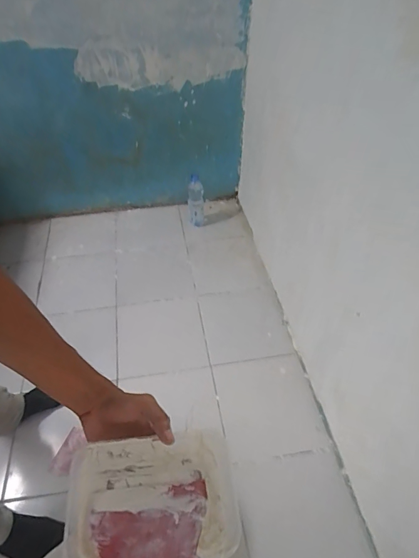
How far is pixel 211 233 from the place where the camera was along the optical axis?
1.796 metres

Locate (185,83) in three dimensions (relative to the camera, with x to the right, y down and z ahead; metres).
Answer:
(-0.099, -0.797, 1.510)

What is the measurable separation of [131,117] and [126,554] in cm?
153.0

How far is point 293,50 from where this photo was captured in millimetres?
1267

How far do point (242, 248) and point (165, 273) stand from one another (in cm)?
37.2

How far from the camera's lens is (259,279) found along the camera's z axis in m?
1.582

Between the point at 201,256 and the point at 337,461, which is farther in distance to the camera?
the point at 201,256

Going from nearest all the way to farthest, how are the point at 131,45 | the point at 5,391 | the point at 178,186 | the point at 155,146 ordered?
the point at 5,391
the point at 131,45
the point at 155,146
the point at 178,186

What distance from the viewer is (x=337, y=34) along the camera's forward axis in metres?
1.012

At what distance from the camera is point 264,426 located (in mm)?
1121

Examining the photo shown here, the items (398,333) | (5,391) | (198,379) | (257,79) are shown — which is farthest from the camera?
(257,79)

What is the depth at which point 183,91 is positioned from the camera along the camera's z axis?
4.992 feet

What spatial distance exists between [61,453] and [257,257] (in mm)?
1082

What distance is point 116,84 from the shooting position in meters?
1.381

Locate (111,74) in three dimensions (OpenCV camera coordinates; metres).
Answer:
(-0.371, -0.769, 1.380)

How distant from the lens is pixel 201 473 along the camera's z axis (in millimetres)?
440

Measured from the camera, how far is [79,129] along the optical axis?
5.241 ft

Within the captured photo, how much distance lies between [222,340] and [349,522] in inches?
25.74

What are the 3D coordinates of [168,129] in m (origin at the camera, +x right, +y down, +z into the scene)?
(-0.181, -0.657, 1.626)

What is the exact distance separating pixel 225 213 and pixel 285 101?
72.1 centimetres

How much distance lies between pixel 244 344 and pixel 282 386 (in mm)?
217

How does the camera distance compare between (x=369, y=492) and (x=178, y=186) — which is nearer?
(x=369, y=492)

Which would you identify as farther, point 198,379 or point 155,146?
point 155,146
